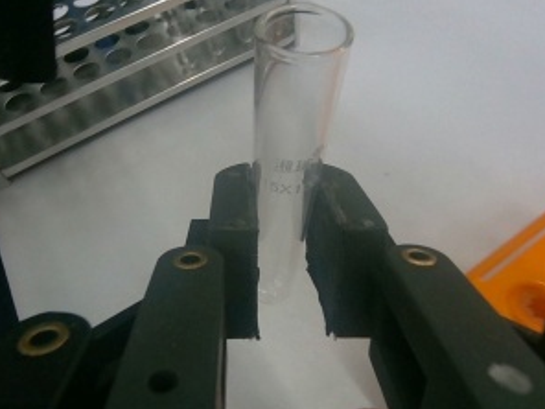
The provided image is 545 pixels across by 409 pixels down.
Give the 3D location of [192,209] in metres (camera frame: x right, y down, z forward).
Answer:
(-0.047, 0.003, 0.234)

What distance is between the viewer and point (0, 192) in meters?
0.256

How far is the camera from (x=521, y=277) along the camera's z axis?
0.468 feet

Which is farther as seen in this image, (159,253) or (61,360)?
(159,253)

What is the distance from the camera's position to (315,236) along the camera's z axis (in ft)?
0.305

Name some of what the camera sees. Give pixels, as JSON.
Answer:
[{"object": "clear glass test tube", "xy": [295, 139]}]

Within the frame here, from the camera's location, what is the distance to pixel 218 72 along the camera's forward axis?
0.299 metres

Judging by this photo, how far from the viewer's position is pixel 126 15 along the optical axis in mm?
235

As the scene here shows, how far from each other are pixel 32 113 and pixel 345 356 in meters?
0.226

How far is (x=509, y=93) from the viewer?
26.7 centimetres

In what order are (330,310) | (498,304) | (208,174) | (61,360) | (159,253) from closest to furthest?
(61,360) < (330,310) < (498,304) < (159,253) < (208,174)

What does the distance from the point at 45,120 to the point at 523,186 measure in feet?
0.975

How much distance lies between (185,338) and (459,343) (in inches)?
1.44

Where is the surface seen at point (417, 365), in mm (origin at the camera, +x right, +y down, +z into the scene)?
(23, 26, 66)

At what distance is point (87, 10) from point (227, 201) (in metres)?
0.225

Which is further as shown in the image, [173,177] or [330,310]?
[173,177]

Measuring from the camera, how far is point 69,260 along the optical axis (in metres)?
0.221

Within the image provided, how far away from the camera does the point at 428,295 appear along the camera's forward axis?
6.4cm
